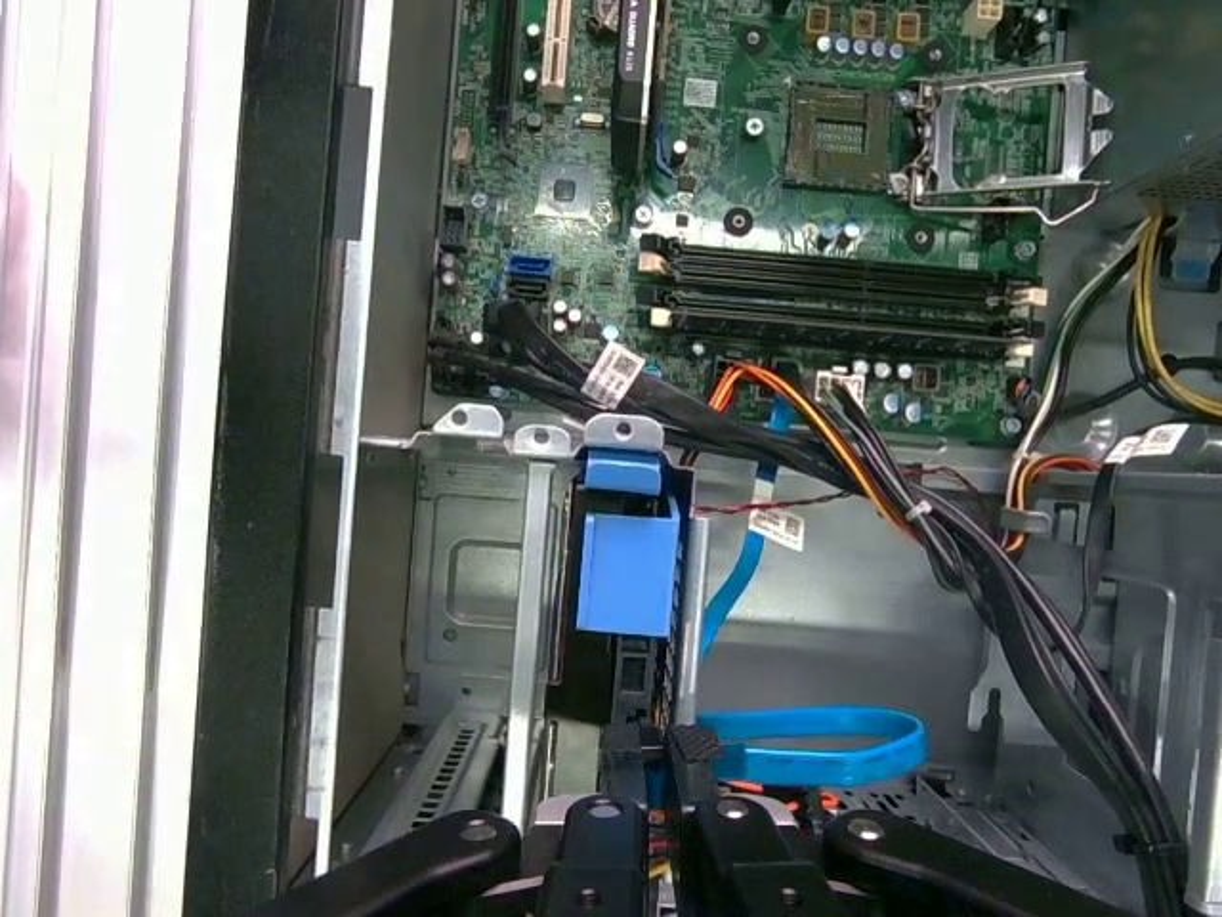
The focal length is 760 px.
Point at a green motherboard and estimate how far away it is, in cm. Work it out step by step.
Location: (778, 134)
Opposite edges: (446, 177), (1040, 226)
Size in the image = √((1040 - 446)² + (226 - 177)²) = 596 px
Real size ≈ 24.6 cm
Depth = focal length × real size / size in the image = 760 × 24.6 / 596 = 31.4 cm
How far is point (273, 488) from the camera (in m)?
0.152
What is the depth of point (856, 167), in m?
0.310
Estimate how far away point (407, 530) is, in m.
0.310
